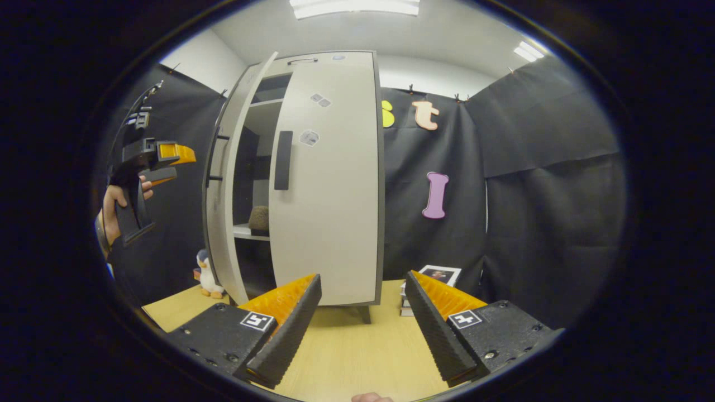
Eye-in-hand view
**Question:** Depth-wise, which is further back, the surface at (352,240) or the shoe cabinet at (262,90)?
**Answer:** shoe cabinet at (262,90)

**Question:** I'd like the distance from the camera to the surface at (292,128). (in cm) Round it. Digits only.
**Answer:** 38

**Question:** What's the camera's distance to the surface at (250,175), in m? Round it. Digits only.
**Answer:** 0.65

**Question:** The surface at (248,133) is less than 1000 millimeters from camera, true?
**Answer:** yep

